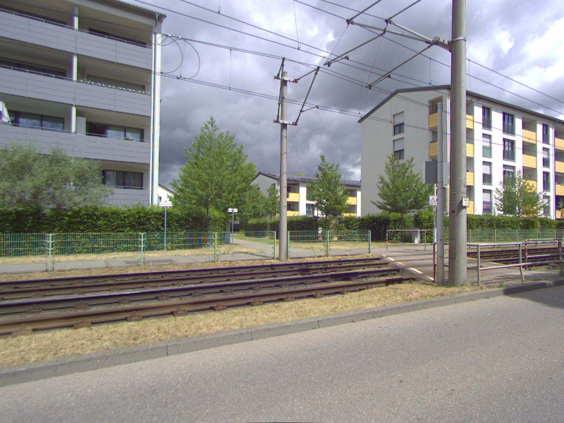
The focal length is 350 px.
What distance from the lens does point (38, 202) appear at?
14.8m

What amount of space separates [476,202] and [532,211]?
10.8 meters

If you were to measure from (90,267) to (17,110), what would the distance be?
14576 mm

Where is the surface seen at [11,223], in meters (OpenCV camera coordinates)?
(-10.99, 0.47, 14.16)

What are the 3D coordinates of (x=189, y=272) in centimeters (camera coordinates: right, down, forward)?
(-280, 179, 1053)

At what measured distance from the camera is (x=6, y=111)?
17.9 metres

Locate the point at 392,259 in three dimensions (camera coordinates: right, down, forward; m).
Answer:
(3.85, 1.63, 12.11)

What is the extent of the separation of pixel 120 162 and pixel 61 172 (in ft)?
23.0

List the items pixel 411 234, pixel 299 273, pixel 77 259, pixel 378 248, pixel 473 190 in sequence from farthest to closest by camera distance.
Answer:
pixel 473 190 > pixel 411 234 > pixel 378 248 > pixel 77 259 > pixel 299 273

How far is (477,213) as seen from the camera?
96.8 feet

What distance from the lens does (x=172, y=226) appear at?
17.5m

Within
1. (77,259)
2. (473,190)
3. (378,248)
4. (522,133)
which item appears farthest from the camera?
(522,133)

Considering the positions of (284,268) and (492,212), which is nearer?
(284,268)

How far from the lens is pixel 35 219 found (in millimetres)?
14660

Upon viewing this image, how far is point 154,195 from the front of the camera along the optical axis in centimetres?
2079

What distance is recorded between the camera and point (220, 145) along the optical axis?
78.0ft

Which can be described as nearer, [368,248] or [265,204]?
[368,248]

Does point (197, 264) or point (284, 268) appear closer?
point (284, 268)

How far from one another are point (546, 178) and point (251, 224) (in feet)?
121

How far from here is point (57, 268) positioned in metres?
10.2

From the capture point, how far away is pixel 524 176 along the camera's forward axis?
3337 centimetres

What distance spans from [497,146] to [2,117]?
1633 inches

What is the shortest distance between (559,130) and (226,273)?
52.5m
